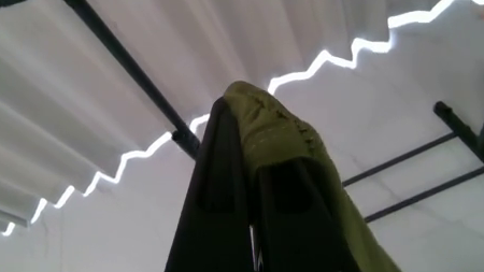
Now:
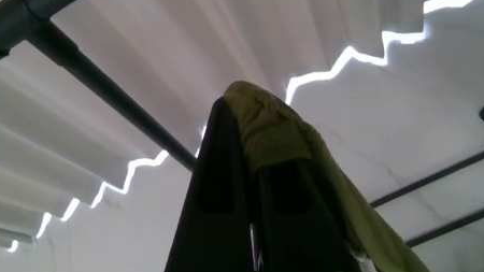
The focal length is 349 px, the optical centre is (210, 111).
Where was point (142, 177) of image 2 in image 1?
[133, 169]
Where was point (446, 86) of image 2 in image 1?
[406, 86]
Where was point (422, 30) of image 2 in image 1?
[388, 40]
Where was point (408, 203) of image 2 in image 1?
[368, 186]
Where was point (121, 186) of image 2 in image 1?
[113, 176]
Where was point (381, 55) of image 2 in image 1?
[350, 58]
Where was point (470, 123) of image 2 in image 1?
[424, 116]
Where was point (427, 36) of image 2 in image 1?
[393, 45]
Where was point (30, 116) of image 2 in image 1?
[35, 100]
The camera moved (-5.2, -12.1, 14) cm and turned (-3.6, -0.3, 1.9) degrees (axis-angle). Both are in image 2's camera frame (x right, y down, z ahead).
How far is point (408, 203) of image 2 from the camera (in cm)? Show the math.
Match in image 1: (368, 186)
Lens distortion: small
Corrected for the turn = (368, 186) rotated by (3.6, 0.3, -1.9) degrees = (370, 158)
Disparity in y = 158 - 203 = -45 px
Pixels from centre = 158 - 111 = 47 px
Depth = (focal length * move down - pixels from centre * move ahead) / disparity = (349 * (-12.1) - 47 * 14) / (-45) = (-4222.9 - 658) / (-45) = -4880.9 / (-45) = 108.5 cm
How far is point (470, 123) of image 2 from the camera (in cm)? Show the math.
Match in image 1: (424, 116)
Lens distortion: small
Corrected for the turn = (424, 116) rotated by (3.6, 0.3, -1.9) degrees = (427, 87)
Disparity in x = 427 - 470 = -43 px
Pixels from centre = 427 - 210 = 217 px
Depth = (focal length * move right - pixels from centre * move ahead) / disparity = (349 * (-5.2) - 217 * 14) / (-43) = (-1814.8 - 3038) / (-43) = -4852.8 / (-43) = 112.9 cm
